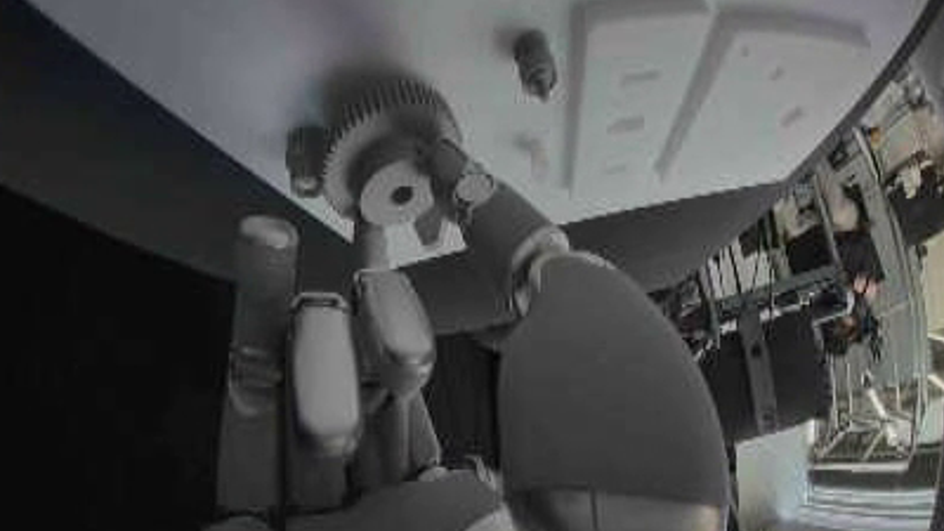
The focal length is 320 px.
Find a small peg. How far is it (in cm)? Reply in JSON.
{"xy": [532, 57], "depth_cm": 9.8}
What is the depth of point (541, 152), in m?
0.158
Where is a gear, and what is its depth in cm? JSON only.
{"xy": [388, 149], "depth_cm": 12.1}
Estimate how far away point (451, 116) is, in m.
0.126
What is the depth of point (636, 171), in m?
0.179
